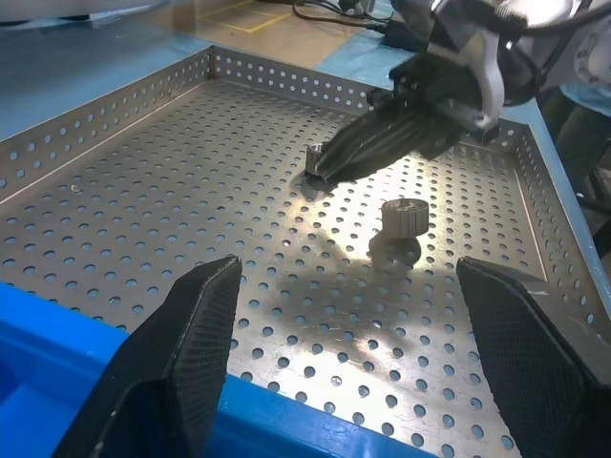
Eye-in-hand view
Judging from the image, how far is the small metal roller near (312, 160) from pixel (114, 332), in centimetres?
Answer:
23 centimeters
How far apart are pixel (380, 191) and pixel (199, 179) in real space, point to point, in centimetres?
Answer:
16 centimeters
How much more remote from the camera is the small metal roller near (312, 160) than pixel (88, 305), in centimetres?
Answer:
13 centimeters
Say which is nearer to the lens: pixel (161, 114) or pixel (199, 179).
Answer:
pixel (199, 179)
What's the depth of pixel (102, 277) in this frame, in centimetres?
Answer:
22 centimeters
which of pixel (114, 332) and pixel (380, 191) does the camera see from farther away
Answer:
pixel (380, 191)
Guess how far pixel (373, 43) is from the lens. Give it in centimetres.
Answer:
75 centimeters
